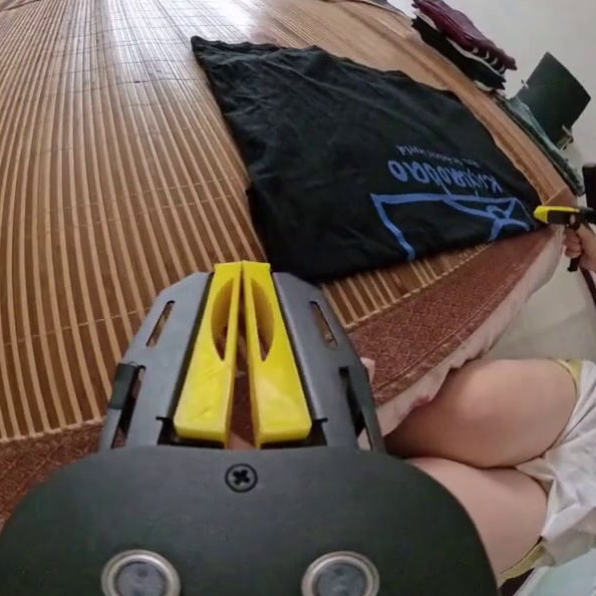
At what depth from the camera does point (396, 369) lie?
280 mm

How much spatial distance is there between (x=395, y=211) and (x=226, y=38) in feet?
1.800

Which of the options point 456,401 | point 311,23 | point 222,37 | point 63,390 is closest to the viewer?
point 63,390

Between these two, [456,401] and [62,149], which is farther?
[456,401]

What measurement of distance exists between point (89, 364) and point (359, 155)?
42.2 cm

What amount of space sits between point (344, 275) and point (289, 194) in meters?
0.109

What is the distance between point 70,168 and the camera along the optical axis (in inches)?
8.89

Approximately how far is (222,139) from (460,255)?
0.380 metres

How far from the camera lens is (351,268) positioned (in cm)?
30.1

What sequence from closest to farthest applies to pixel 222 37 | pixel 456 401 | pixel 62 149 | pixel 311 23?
pixel 62 149
pixel 456 401
pixel 222 37
pixel 311 23

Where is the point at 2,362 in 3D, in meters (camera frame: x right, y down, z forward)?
(-0.235, 0.064, 0.145)

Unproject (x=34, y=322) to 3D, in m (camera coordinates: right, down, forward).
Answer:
(-0.216, 0.028, 0.168)

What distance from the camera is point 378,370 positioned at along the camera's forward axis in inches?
10.58

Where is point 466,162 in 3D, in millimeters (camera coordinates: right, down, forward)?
(391, -280, 534)

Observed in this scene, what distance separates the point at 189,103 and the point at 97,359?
0.366 meters

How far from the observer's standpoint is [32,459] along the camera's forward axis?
5.17 inches

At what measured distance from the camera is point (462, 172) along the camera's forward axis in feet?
1.636

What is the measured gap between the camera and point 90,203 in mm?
224

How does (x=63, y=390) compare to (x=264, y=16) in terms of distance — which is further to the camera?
(x=264, y=16)

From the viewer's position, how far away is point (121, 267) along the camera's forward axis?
21.9 cm

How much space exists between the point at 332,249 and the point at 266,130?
18.7 centimetres

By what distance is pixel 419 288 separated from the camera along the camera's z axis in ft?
1.097

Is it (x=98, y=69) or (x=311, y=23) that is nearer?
(x=98, y=69)
